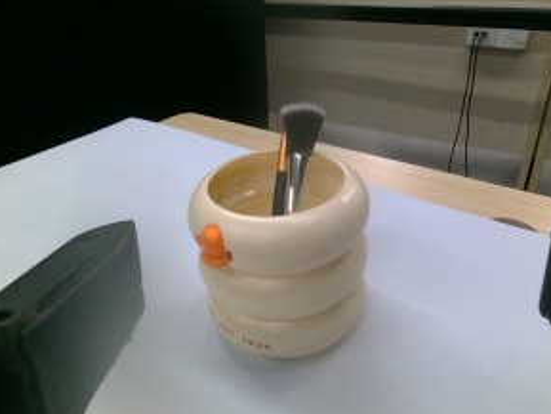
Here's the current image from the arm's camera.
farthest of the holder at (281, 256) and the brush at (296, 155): The brush
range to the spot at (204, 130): 0.639m
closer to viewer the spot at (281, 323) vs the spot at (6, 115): The spot at (281, 323)
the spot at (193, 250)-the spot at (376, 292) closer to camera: The spot at (376, 292)
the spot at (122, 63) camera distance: 1.239m
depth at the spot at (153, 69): 1.323m
